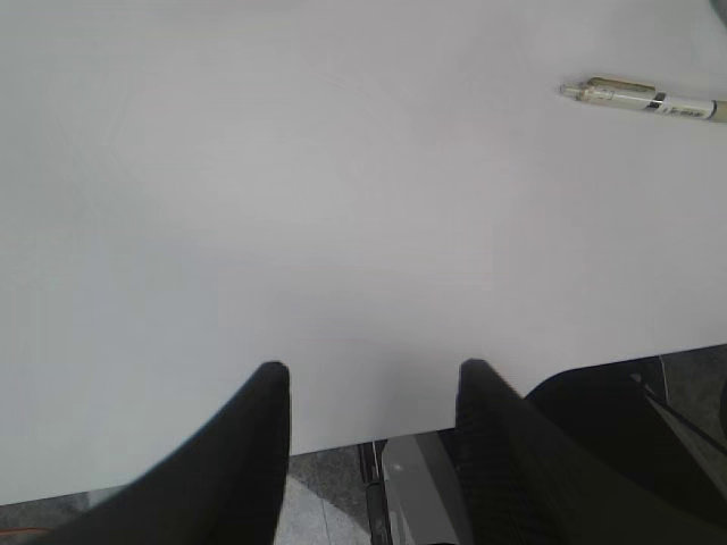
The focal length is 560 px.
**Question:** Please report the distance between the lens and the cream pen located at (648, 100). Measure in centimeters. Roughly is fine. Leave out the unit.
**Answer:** 34

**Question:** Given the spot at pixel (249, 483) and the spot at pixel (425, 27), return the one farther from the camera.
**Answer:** spot at pixel (425, 27)

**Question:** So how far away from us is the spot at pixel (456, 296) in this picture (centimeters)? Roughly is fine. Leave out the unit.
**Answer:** 35

